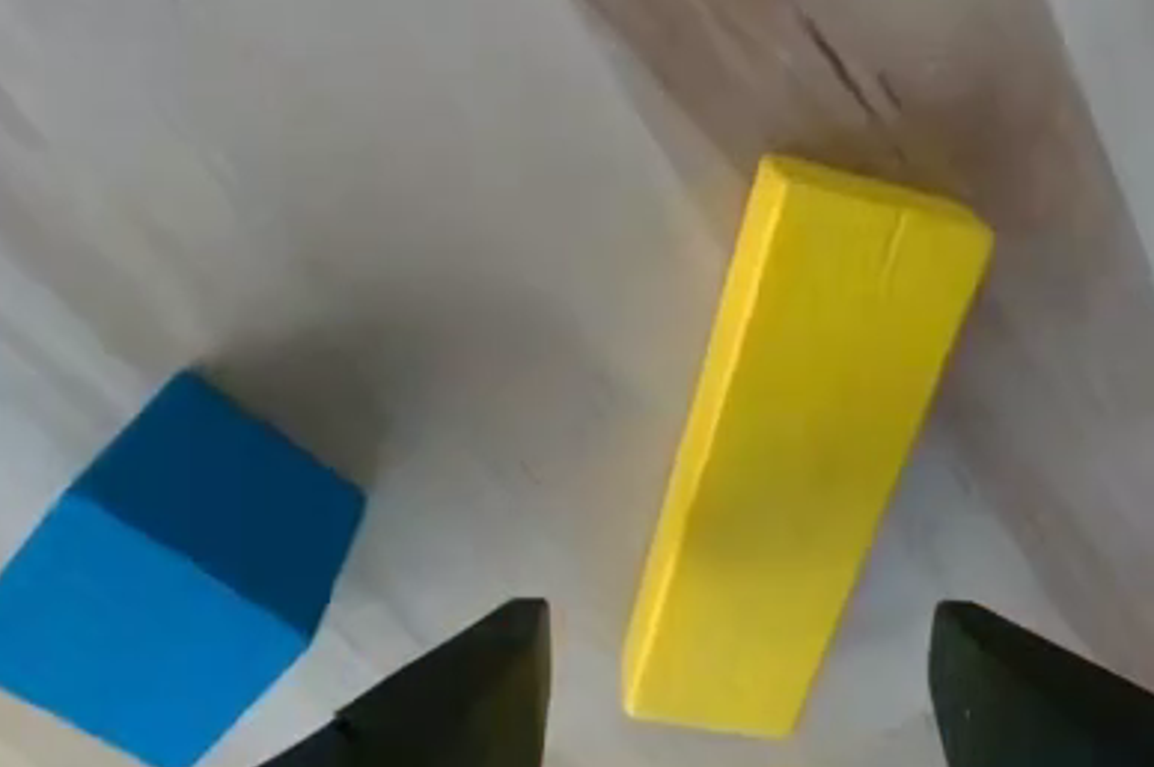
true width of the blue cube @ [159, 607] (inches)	1
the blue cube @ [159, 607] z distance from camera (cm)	10
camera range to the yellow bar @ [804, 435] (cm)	11
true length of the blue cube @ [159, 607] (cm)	4
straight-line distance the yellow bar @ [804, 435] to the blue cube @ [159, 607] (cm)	7
